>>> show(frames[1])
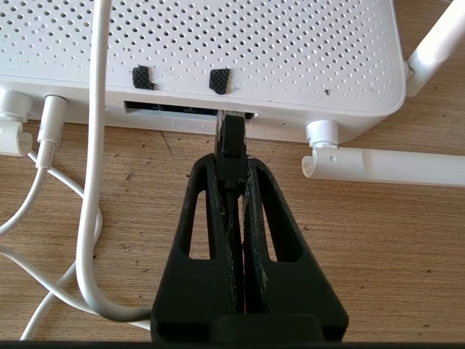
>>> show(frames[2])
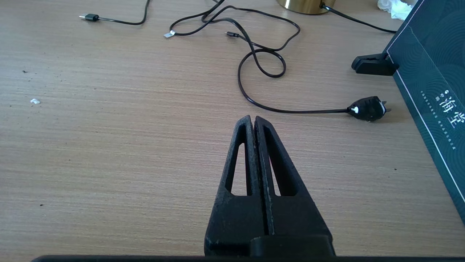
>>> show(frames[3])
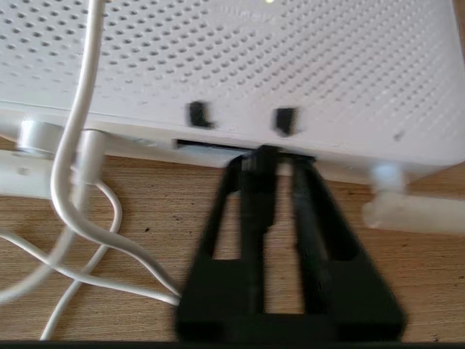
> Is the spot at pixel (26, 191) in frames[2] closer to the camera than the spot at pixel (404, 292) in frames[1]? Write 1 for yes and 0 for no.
0
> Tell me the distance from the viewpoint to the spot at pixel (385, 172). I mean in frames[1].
About 5.9 inches
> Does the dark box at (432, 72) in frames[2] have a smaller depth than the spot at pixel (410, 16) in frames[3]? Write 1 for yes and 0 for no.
0
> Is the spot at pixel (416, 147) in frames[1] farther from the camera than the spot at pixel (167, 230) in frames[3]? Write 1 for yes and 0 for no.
1
